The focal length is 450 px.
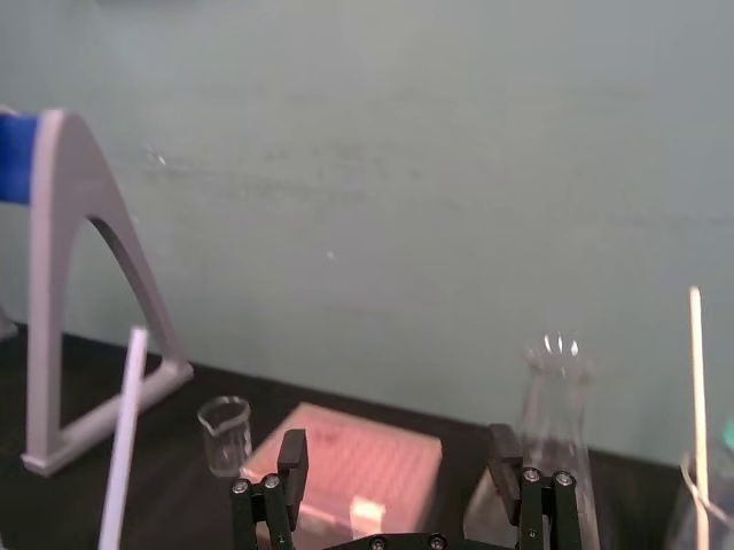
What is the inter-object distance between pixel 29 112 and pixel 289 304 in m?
0.613

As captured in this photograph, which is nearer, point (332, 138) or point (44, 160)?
point (44, 160)

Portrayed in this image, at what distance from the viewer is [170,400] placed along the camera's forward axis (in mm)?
454

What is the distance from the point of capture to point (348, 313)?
742 mm

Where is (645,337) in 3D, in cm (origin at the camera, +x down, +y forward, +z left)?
(7.3, 59.6, -36.4)

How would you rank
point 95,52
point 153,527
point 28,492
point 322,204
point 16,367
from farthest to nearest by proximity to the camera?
point 95,52 > point 322,204 > point 16,367 > point 28,492 > point 153,527

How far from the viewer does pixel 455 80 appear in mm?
574

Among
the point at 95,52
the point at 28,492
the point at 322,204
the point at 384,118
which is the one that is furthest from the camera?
the point at 95,52

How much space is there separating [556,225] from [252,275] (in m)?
0.491

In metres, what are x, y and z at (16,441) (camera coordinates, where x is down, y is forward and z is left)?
(0.140, 0.392, 0.310)

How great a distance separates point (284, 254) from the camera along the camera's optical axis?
745 mm

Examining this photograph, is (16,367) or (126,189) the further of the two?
(126,189)

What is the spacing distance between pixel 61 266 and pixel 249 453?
20.8cm

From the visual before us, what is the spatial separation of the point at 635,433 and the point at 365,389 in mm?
416

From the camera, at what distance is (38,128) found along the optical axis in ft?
1.085

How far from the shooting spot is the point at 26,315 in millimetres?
1024

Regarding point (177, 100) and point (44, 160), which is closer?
point (44, 160)

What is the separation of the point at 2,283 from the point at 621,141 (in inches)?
48.97

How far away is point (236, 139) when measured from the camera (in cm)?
70.7

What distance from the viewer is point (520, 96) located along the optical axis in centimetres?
55.5

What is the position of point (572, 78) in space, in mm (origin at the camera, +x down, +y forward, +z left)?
(-241, 530, -238)

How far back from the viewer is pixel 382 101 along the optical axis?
0.613 metres

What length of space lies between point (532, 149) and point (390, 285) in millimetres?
278
